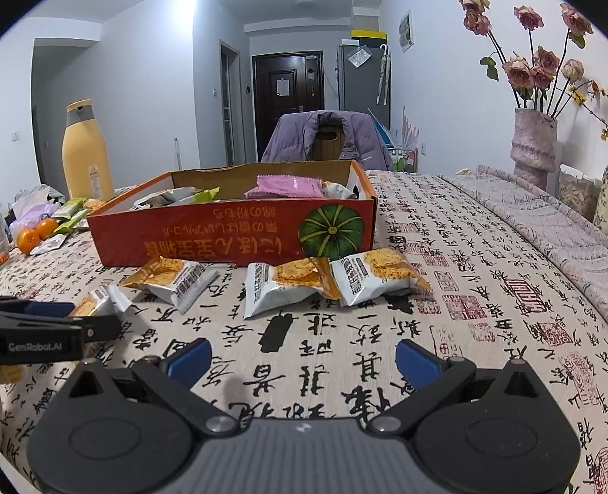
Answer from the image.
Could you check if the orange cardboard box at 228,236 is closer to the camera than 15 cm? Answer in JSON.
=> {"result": false}
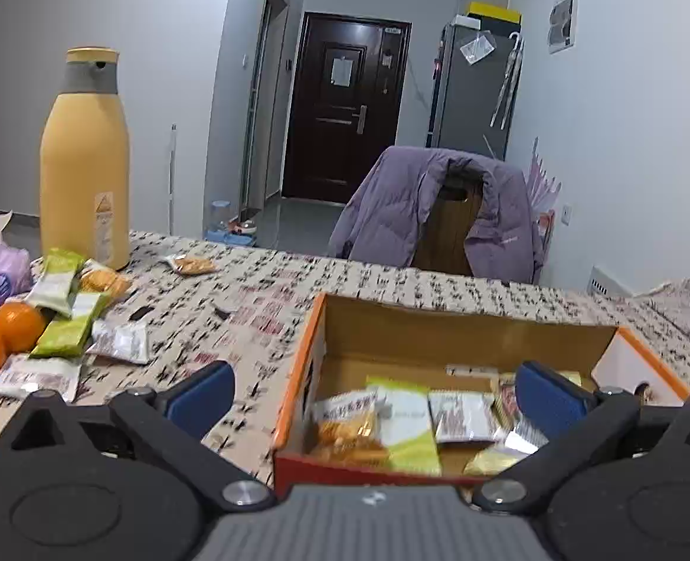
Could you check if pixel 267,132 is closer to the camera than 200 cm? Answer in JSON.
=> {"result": false}
